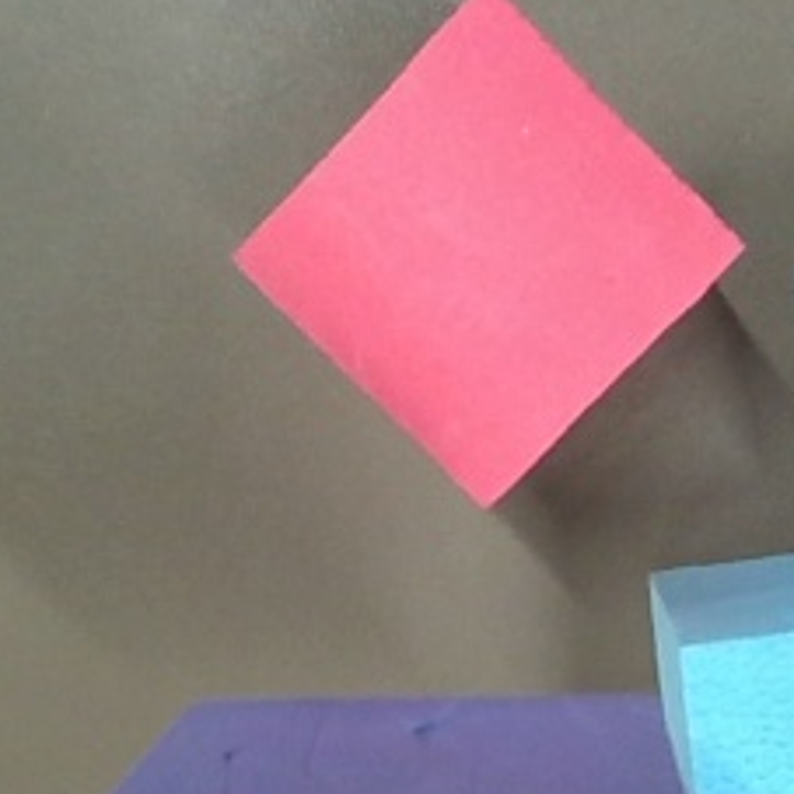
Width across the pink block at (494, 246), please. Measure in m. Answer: approximately 0.060m
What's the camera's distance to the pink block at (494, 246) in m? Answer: approximately 0.223m
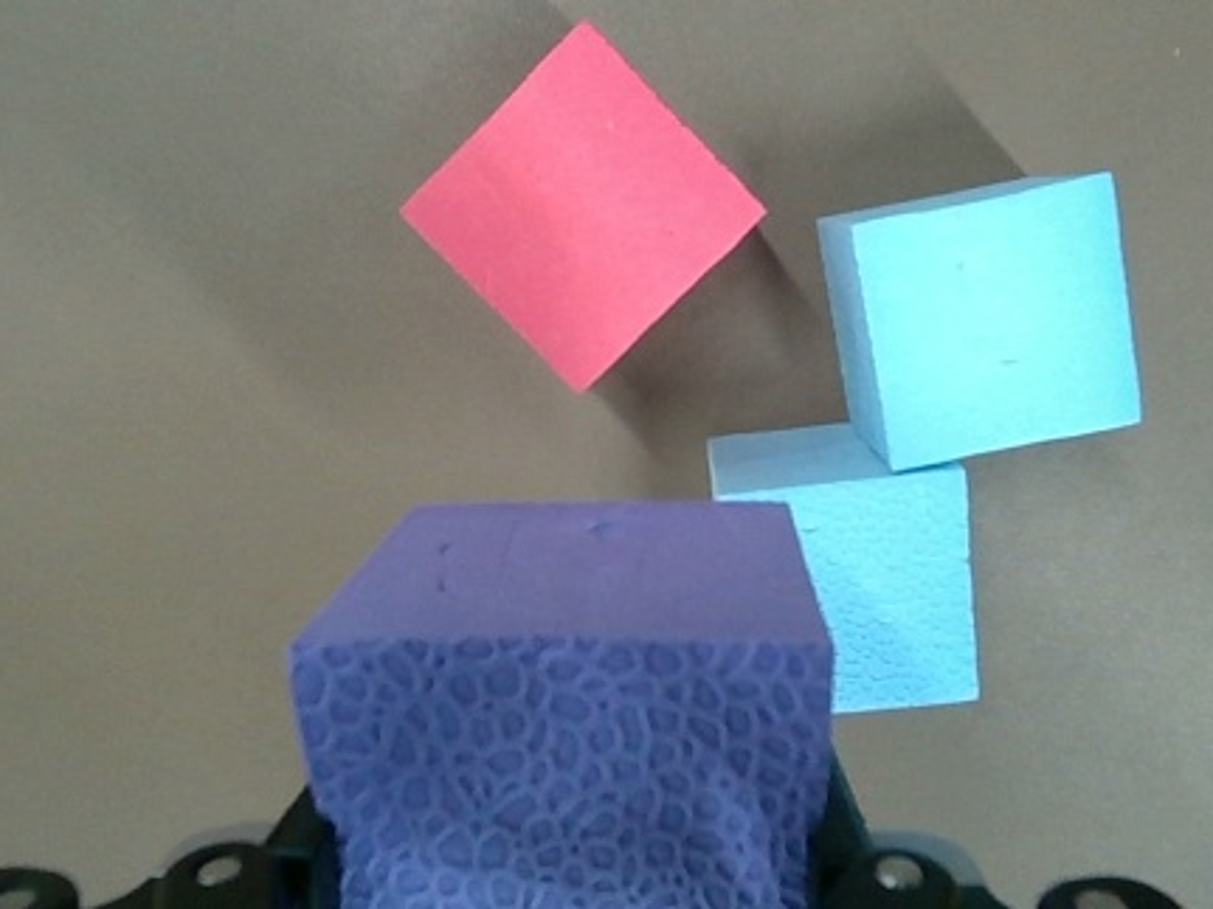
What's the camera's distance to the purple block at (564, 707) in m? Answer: approximately 0.124m
